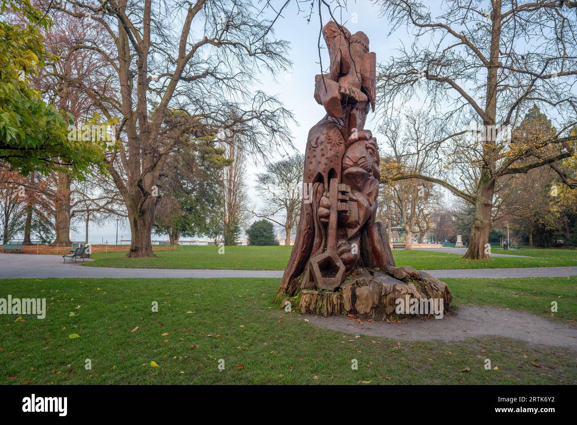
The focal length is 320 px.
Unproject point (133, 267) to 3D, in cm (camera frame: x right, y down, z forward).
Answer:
(-745, 265, 1525)

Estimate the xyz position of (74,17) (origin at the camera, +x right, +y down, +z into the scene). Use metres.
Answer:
(-12.47, -11.32, 18.44)

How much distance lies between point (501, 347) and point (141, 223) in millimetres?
19383

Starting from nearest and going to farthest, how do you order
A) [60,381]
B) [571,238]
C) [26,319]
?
[60,381], [26,319], [571,238]

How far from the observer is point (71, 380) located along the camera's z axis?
3742 mm

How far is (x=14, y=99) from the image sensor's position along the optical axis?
5.23 meters

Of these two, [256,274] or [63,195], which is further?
[63,195]

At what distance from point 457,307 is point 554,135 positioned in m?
9.45

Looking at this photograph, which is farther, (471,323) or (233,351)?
(471,323)

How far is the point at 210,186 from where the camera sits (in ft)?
87.2

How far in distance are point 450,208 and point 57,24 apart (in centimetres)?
7323

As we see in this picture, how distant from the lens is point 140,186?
58.1 feet

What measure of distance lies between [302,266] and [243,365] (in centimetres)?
379

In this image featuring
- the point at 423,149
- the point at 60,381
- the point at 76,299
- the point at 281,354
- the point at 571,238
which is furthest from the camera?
the point at 571,238

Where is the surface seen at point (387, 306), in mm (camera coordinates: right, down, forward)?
(2052, 1946, 6578)

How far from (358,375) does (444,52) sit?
9.13m

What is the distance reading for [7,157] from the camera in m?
7.05

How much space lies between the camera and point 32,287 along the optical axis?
29.4ft

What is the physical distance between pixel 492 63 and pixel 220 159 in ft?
123

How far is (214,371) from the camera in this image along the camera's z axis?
159 inches

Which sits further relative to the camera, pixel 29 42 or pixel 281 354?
pixel 29 42

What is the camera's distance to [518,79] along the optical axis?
28.4 ft

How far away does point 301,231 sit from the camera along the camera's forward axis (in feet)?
25.4
